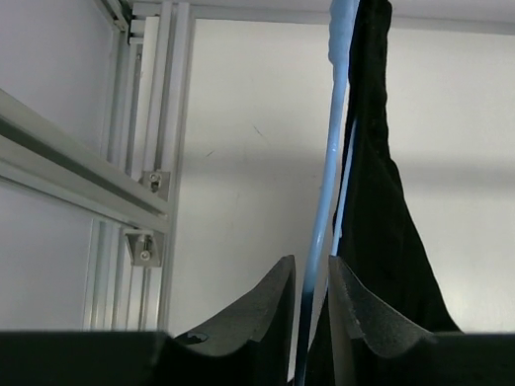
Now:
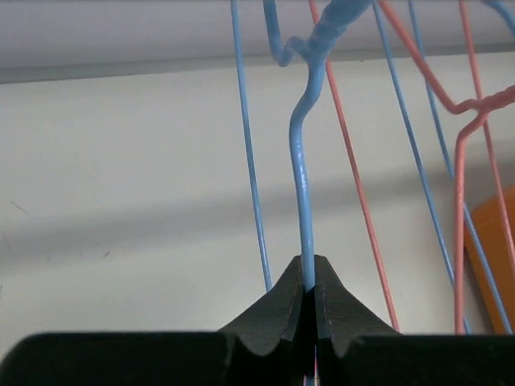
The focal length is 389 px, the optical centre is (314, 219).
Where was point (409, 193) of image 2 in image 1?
out of view
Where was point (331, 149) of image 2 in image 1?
out of view
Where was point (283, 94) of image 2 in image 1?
[501, 65]
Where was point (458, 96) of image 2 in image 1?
out of view
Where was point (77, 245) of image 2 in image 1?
[299, 174]
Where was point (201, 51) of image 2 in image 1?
[430, 11]
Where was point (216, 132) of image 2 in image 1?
[431, 94]
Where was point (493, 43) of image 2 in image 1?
out of view
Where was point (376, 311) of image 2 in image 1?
out of view
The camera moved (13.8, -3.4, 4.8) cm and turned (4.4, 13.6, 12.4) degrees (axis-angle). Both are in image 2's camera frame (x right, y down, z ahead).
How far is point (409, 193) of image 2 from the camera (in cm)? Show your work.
Match in image 1: out of view, so can't triangulate
Estimated depth ≈ 62.4 cm
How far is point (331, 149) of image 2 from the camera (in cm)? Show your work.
Match in image 1: out of view, so can't triangulate
Estimated depth ≈ 61.0 cm
